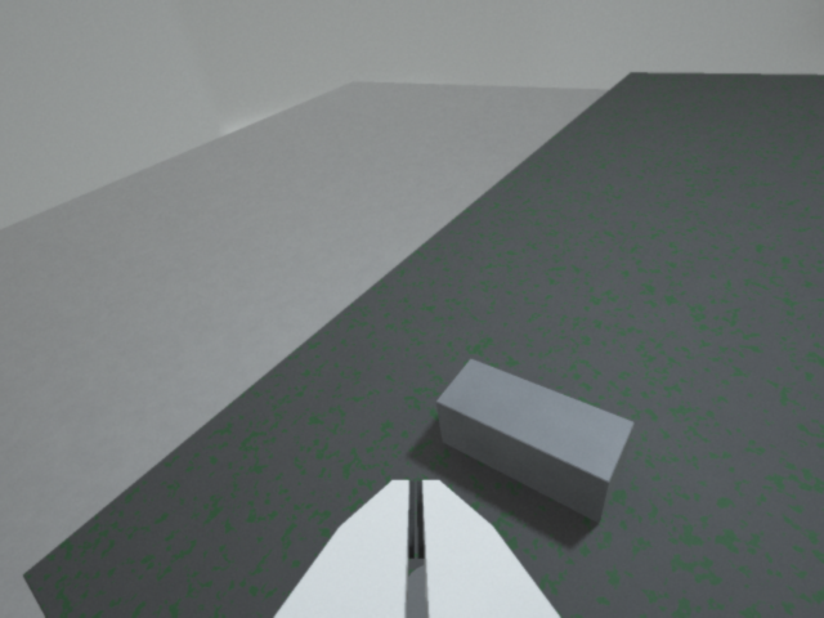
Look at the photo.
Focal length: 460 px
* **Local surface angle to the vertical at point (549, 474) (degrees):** 0
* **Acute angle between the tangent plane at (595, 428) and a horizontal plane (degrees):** 0
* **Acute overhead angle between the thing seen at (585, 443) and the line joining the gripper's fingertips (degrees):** 36
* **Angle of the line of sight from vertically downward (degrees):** 52
